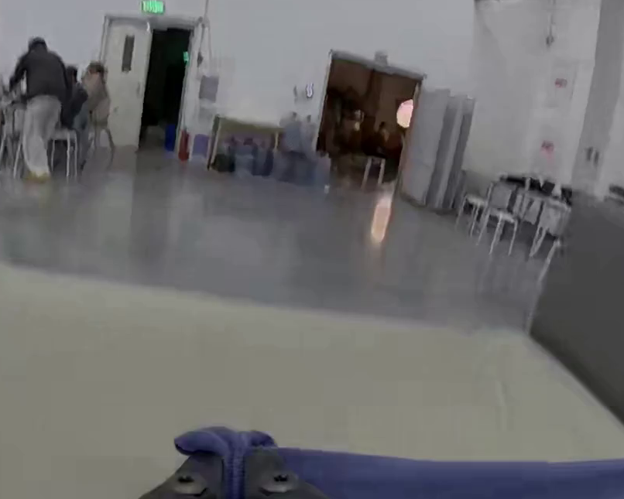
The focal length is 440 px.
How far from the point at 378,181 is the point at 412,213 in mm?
1730

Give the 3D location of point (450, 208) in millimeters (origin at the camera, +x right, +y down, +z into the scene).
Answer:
(2242, -652, 6913)

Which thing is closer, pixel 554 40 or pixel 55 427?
pixel 55 427

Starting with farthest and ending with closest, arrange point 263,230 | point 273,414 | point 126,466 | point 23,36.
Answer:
1. point 23,36
2. point 263,230
3. point 273,414
4. point 126,466

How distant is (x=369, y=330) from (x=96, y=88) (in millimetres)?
4737

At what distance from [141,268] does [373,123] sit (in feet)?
19.339

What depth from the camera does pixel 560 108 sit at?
23.291ft

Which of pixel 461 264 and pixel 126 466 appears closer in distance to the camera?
pixel 126 466

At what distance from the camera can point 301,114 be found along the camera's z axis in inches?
264.19

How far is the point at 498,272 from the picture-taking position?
4.611 m

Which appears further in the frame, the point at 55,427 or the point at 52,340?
the point at 52,340

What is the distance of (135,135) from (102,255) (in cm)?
415.9

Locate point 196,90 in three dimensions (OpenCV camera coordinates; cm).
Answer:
(-166.8, -240.5, 618.4)

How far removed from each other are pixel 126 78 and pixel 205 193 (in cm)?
269.8

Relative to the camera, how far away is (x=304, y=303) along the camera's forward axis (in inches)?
112.40

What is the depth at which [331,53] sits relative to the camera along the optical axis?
6510 millimetres

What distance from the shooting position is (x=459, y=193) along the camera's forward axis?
687.2cm

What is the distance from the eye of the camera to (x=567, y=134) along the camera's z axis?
6955mm

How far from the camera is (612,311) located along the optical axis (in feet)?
3.590

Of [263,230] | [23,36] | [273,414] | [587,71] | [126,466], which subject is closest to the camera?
[126,466]

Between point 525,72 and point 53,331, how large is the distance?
8.666 metres

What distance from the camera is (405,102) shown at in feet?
24.496

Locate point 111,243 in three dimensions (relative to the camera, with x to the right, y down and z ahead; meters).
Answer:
(-1.433, -0.049, 2.933)
